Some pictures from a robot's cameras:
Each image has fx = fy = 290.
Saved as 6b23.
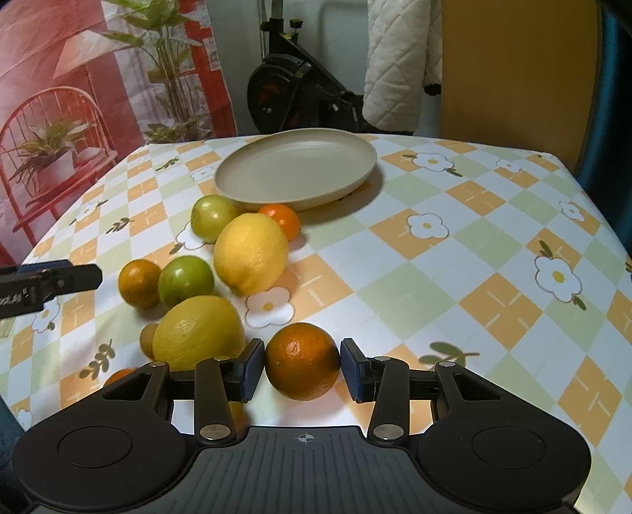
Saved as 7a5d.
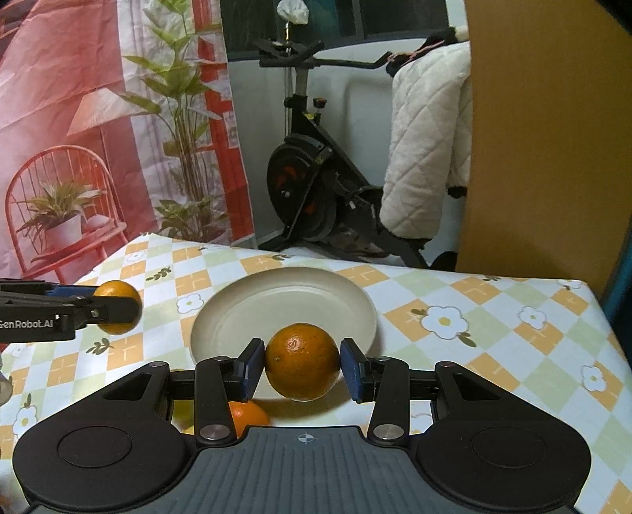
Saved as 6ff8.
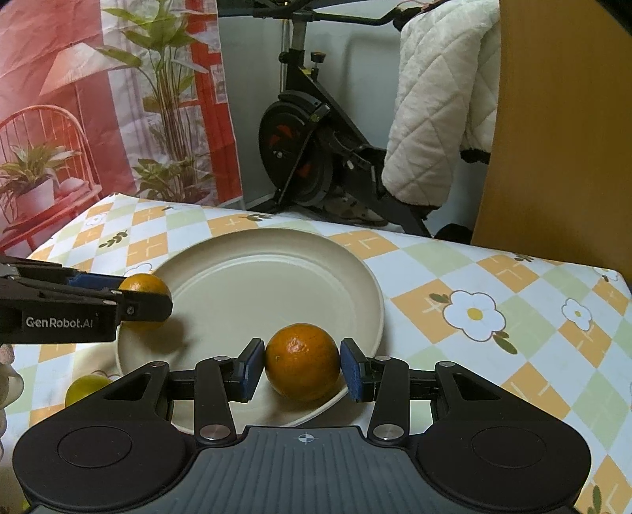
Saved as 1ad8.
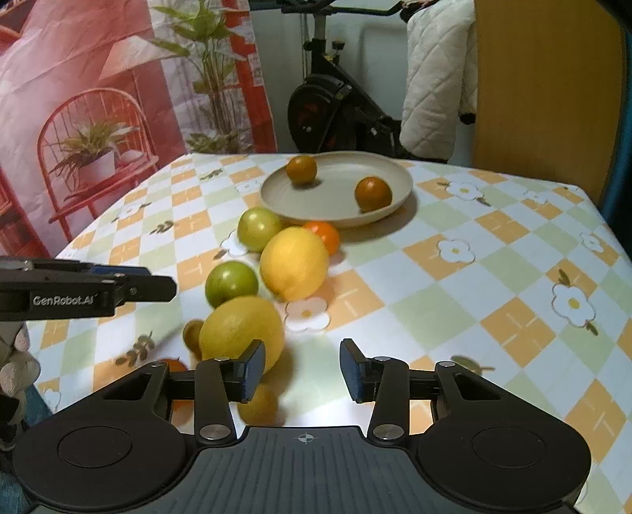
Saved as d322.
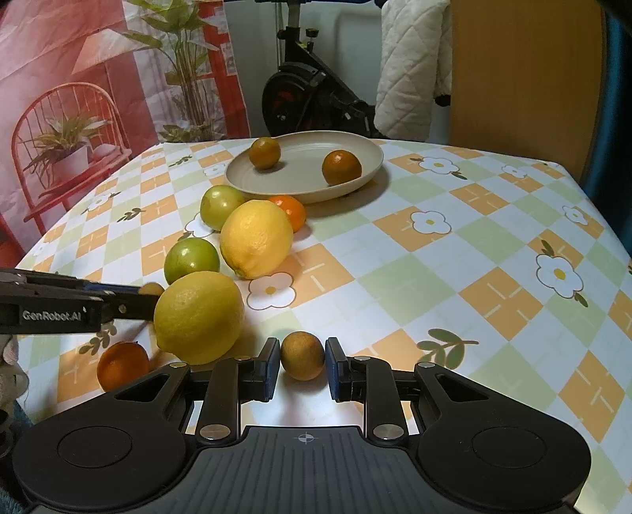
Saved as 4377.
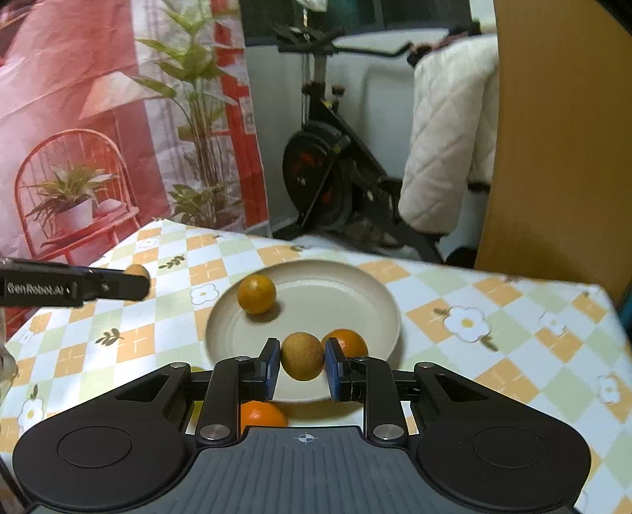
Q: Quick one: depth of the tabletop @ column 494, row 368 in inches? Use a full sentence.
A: The tabletop @ column 494, row 368 sits 9.2 inches from the camera.
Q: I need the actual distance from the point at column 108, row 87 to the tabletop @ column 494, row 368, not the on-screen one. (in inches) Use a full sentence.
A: Measured point to point, the point at column 108, row 87 and the tabletop @ column 494, row 368 are 43.2 inches apart.
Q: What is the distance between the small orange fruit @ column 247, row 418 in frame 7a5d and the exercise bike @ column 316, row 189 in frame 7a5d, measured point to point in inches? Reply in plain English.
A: Straight-line distance, the small orange fruit @ column 247, row 418 in frame 7a5d to the exercise bike @ column 316, row 189 in frame 7a5d: 43.1 inches.
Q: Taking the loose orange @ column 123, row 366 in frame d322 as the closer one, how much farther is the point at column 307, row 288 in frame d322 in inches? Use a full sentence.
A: The depth gap between the loose orange @ column 123, row 366 in frame d322 and the farther point at column 307, row 288 in frame d322 is 2.5 inches.
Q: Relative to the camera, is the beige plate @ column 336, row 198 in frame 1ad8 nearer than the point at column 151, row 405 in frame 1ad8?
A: No
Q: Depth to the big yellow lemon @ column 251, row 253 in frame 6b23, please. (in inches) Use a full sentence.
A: The big yellow lemon @ column 251, row 253 in frame 6b23 lies at roughly 7.9 inches from the camera.
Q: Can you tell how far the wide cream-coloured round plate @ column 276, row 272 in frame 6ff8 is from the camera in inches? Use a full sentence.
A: From the lens, the wide cream-coloured round plate @ column 276, row 272 in frame 6ff8 is about 10.0 inches away.
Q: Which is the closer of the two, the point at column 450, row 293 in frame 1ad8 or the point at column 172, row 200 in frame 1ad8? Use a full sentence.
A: Depth-wise, of the point at column 450, row 293 in frame 1ad8 and the point at column 172, row 200 in frame 1ad8, the nearer is the point at column 450, row 293 in frame 1ad8.
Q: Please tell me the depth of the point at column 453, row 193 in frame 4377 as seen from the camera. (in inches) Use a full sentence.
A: The distance from the camera to the point at column 453, row 193 in frame 4377 is 23.7 inches.
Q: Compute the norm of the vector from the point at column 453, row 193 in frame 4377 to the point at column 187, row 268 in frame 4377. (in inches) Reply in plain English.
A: Straight-line distance, the point at column 453, row 193 in frame 4377 to the point at column 187, row 268 in frame 4377: 23.0 inches.
